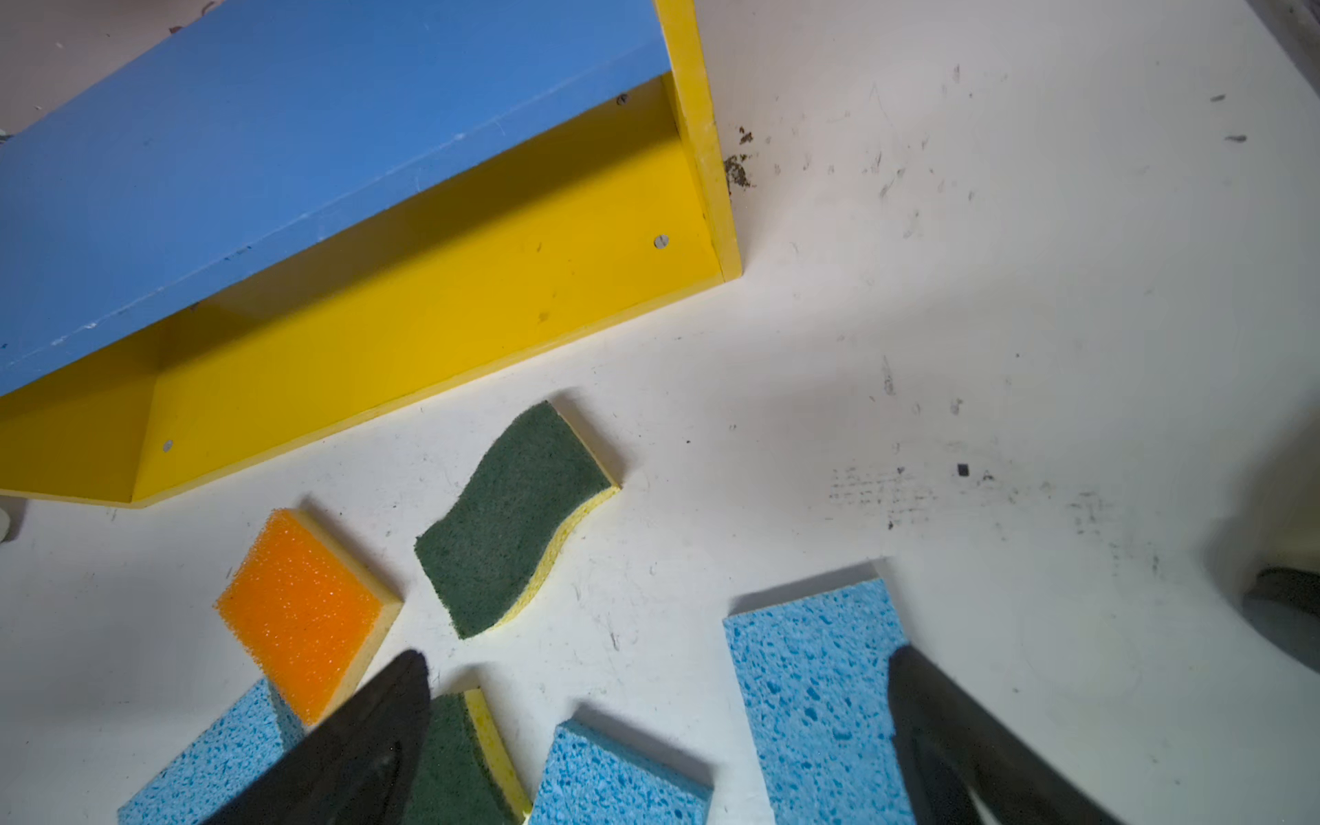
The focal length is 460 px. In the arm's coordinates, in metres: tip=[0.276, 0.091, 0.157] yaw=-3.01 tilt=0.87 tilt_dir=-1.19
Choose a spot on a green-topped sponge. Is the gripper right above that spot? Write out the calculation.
Green-topped sponge: pixel (488, 551)
Going straight down, the gripper lands at: (735, 630)
Offset right in the image ≈ -0.130 m
Offset up in the image ≈ 0.035 m
Image right, in the arm's axes = (cos(yaw), sin(yaw)) = (cos(-3.01), sin(-3.01)) = (-0.991, -0.131)
Image up, in the arm's axes = (-sin(yaw), cos(yaw)) = (0.131, -0.991)
Move = offset right × image right + offset up × image up = -0.130 × (-0.991, -0.131) + 0.035 × (0.131, -0.991) = (0.133, -0.018) m
Target = tip + move = (0.276, 0.091) + (0.133, -0.018) = (0.409, 0.073) m
Distance to move = √(0.133² + (-0.018)²) = 0.134 m
Lined up (within 0.02 m)? 0.134 ≥ 0.02, so no
